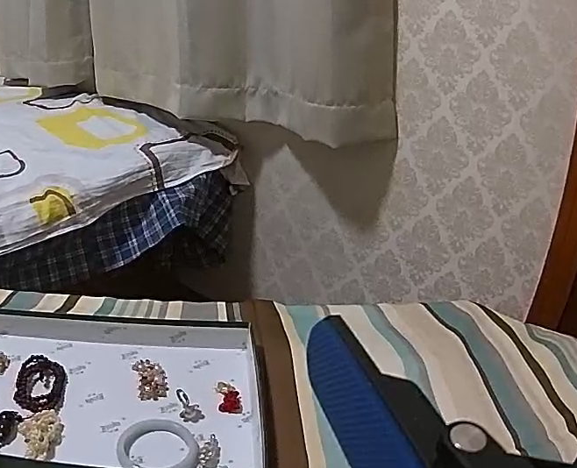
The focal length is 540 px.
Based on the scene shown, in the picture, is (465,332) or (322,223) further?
(322,223)

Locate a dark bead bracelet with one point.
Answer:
(45, 376)

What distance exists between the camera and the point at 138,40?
1.180 metres

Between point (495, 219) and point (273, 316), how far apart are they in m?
0.488

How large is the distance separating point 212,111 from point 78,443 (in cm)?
81.6

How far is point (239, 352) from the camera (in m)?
0.571

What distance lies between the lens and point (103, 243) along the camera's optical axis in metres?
1.010

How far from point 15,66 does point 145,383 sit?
138.8cm

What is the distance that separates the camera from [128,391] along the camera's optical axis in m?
0.494

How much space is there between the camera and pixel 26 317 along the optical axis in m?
0.527

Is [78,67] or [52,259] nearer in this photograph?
[52,259]

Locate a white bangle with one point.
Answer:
(157, 446)

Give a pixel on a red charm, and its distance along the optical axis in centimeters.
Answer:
(229, 402), 49.2 centimeters

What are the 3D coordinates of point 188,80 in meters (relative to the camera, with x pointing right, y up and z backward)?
(-0.201, 0.321, -1.079)

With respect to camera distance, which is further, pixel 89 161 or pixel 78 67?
pixel 78 67

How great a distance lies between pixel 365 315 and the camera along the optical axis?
704 mm

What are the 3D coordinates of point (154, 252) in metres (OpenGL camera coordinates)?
(-0.261, -0.038, -1.033)

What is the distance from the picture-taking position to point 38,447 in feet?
1.307

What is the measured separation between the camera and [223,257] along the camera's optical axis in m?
1.313

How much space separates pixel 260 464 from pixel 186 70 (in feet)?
2.824
